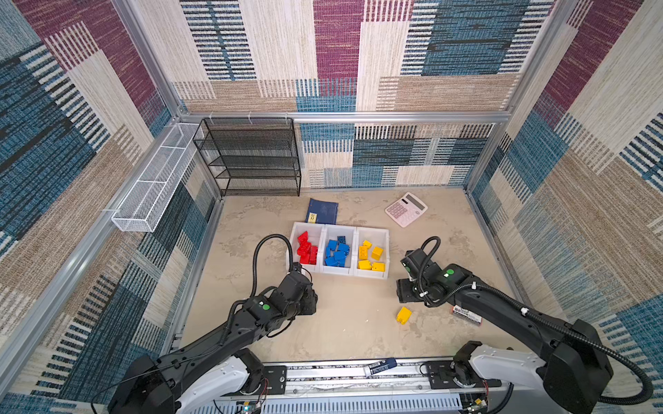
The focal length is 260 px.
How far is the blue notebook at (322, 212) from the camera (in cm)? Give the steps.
Real size: about 13.0 cm
Opposite edges: (307, 209), (337, 215)
Size in pixels = sqrt((337 - 307)^2 + (215 - 209)^2) = 31 px
Distance = focal length * real size / size in pixels = 260 * 13.0 / 31 = 109.0 cm
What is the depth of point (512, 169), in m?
0.97
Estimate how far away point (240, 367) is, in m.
0.62
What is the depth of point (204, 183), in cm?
115.7
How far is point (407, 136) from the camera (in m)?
1.06
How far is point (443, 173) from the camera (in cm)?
121.1
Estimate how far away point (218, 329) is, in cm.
51.4
